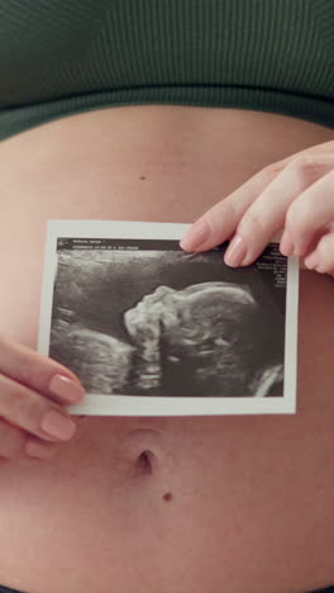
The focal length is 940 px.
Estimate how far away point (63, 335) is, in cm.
39.9
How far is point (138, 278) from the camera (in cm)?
40.0
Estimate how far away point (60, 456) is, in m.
0.404
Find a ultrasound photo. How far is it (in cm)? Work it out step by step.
Pixel: (167, 319)
Edge pixels: (53, 299), (284, 340)
Size in pixels = √((284 − 53)² + (340 − 299)²) = 235 px
Actual size ≈ 9.9 cm
Distance = focal length × actual size / size in pixels = 940 × 9.9 / 235 = 39.6 cm
